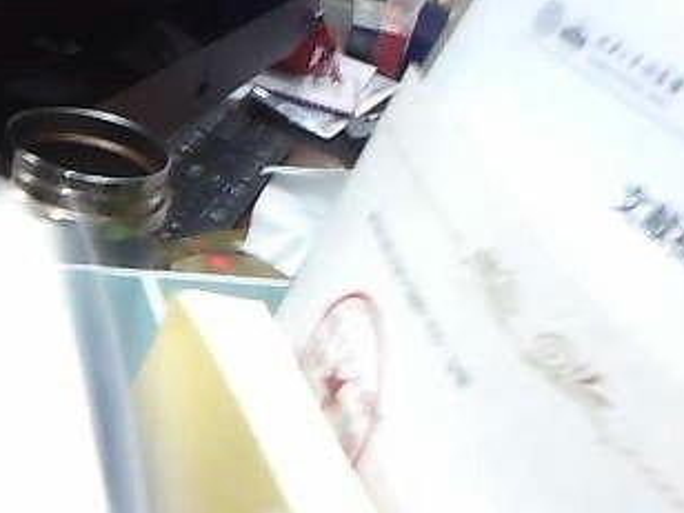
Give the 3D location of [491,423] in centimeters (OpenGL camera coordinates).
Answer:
(2.6, -3.0, -19.0)

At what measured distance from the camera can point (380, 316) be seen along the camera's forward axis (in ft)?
0.757

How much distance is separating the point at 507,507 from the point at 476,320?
0.123ft

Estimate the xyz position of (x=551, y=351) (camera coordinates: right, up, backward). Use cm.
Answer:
(3.6, -1.6, -18.5)

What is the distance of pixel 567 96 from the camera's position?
0.243 meters

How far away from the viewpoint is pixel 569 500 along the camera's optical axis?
0.561 ft

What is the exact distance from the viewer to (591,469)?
17.0 centimetres

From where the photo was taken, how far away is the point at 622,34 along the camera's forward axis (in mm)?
238

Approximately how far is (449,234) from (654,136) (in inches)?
1.86

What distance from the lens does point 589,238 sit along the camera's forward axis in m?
0.224

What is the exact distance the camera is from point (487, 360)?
19.7cm

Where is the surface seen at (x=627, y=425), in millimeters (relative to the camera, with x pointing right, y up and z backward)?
(44, -26, -168)

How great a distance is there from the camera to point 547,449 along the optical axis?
0.178 metres

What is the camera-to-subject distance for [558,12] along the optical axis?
0.257 metres
